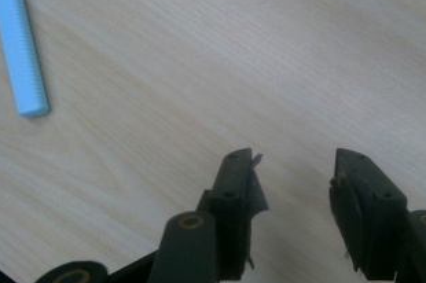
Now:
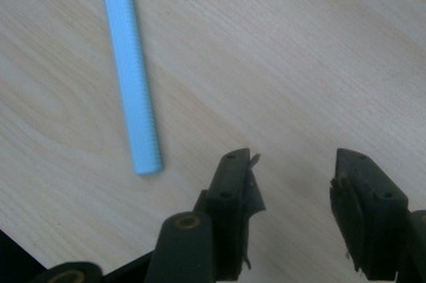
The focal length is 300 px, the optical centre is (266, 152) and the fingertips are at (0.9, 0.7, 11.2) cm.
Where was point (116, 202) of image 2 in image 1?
[7, 149]
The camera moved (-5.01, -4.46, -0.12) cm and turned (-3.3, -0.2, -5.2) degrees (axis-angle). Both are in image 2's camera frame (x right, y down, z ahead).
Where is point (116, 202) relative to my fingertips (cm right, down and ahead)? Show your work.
Same point in image 1: (7, 149)
Lens distortion: small
Corrected for the turn = (7, 149) rotated by (3.3, 0.2, 5.2) degrees = (10, 108)
Disparity in x = 10 − 116 = -106 px
Pixels from centre = 10 − 266 = -256 px
Depth = (focal length × move right − pixels from centre × move ahead) ÷ disparity = (300 × (-5.01) − (-256) × (-0.12)) ÷ (-106) = (-1503 − 30.72) ÷ (-106) = -1533.72 ÷ (-106) = 14.5 cm
Right of the camera = (x − centre x) × depth ÷ focal length = (116 − 266) × 14.5 ÷ 300 = -7.2 cm
Down from the camera = (y − centre y) × depth ÷ focal length = (202 − 152) × 14.5 ÷ 300 = 2.4 cm
From the fingertips = (right, down, depth) − fingertips = (-7.2, 2.4, 14.5) − (0.9, 0.7, 11.2) = (-8.1, 1.7, 3.3) cm
Between the fingers? no
